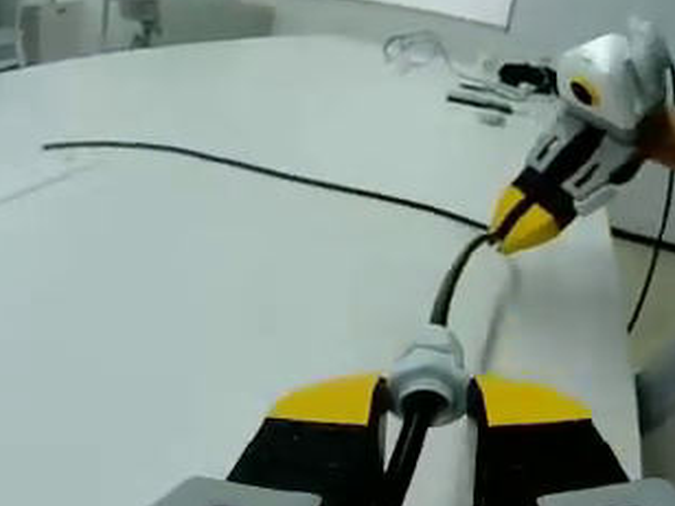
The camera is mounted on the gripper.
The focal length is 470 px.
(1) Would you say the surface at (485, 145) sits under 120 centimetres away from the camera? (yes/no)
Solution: yes
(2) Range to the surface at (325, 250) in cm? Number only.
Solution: 41.8
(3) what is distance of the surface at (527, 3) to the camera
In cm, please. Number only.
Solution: 198.1
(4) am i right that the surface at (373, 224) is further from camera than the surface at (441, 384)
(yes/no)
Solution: yes
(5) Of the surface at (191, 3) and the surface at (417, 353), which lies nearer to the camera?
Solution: surface at (417, 353)
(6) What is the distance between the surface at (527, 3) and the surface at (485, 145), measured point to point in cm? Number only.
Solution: 177.1
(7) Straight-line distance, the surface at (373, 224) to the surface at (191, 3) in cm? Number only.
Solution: 142.2
